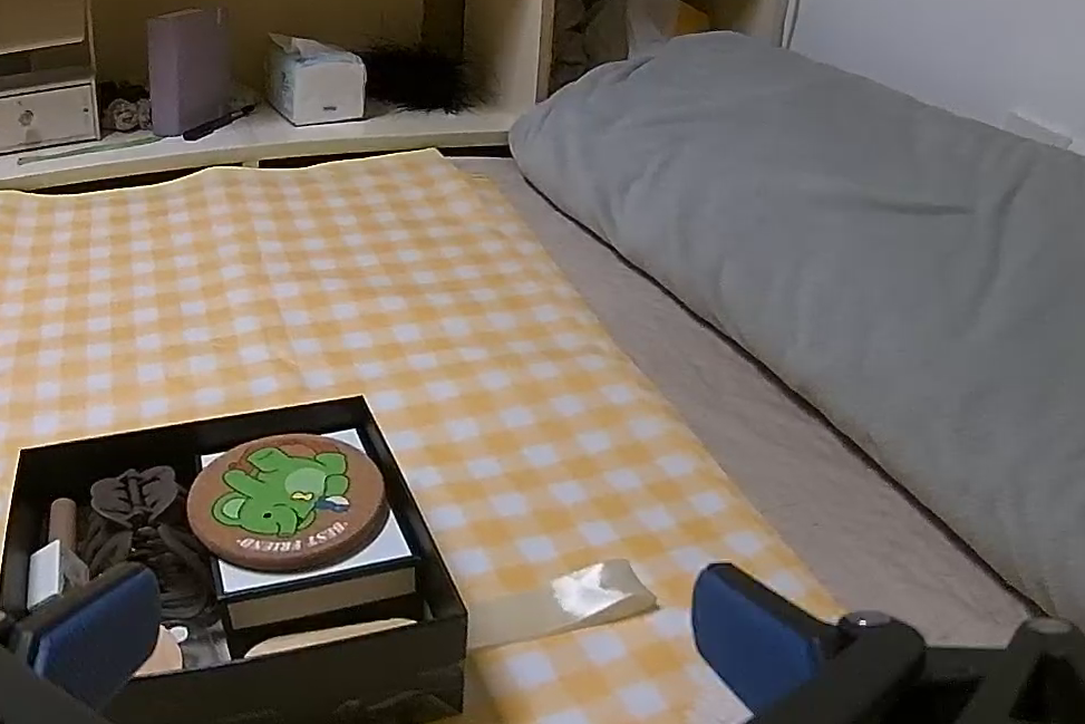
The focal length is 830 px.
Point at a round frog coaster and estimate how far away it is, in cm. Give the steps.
Position in the image: (281, 504)
Edge pixels: (189, 519), (384, 489)
Span in the image = sqrt((384 - 189)^2 + (519 - 489)^2) = 197 px
Physical span ≈ 9.6 cm
Depth = focal length * physical span / span in the image = 830 * 9.6 / 197 = 40.4 cm
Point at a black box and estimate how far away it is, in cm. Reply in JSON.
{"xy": [318, 695], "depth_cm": 31.1}
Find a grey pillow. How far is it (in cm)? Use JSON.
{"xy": [1062, 348], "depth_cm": 41.7}
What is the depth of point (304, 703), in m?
0.312
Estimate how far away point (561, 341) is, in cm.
63.3
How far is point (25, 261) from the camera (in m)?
0.685
